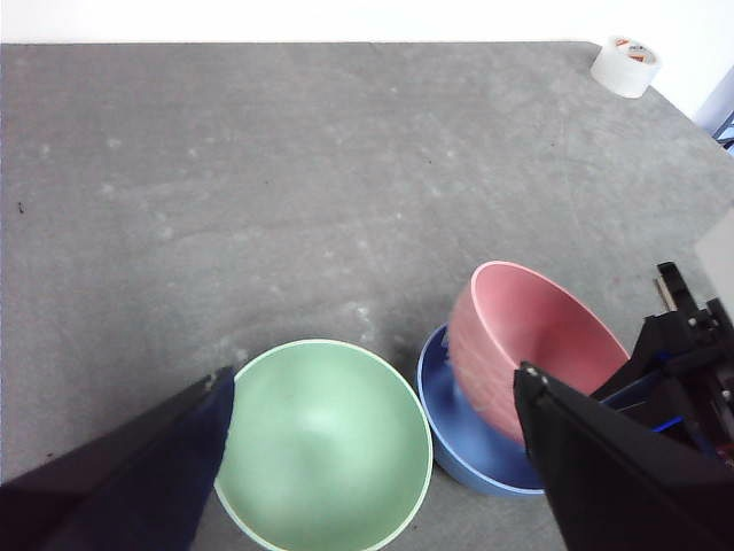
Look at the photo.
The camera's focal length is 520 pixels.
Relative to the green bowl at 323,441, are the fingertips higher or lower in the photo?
In the photo, the fingertips appear higher than the green bowl at 323,441.
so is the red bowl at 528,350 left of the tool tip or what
No.
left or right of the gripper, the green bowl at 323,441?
Left for the green bowl at 323,441.
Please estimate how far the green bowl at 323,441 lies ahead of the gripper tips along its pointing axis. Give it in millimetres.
The green bowl at 323,441 is 234 millimetres ahead.
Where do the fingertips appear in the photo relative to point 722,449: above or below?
The fingertips appear above point 722,449 in the photo.
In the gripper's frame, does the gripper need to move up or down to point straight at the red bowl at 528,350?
It's down.
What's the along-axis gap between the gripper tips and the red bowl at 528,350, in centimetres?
Close to 28.0 centimetres.
